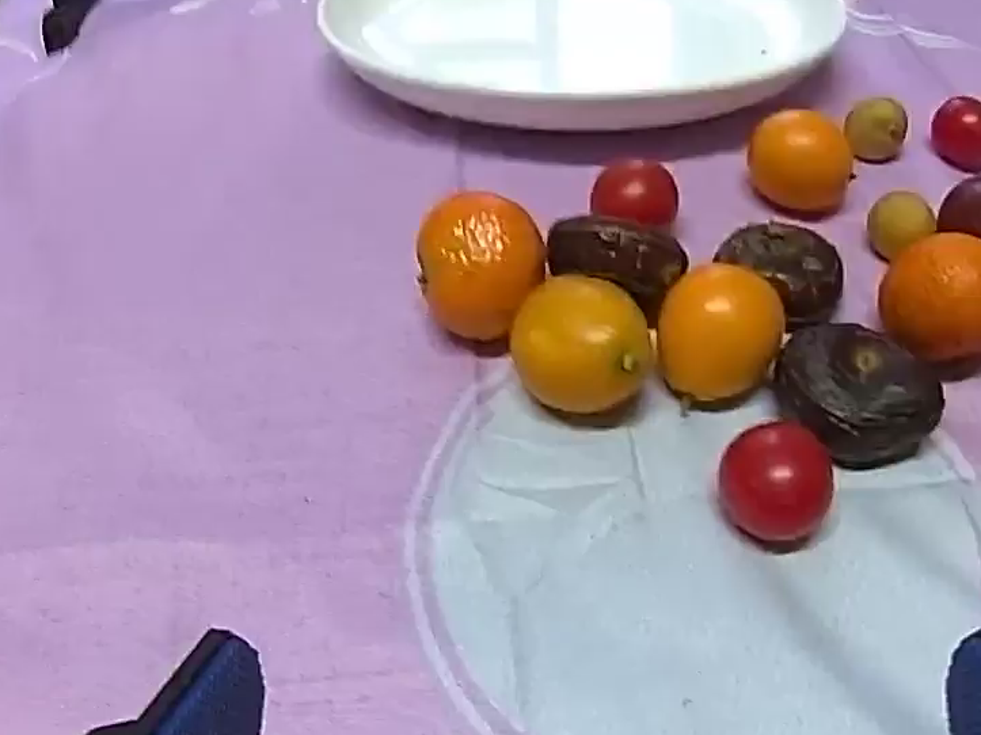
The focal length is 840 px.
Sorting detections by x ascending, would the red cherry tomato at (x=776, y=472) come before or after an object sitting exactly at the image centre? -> After
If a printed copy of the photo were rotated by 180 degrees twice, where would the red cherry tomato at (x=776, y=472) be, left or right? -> Right
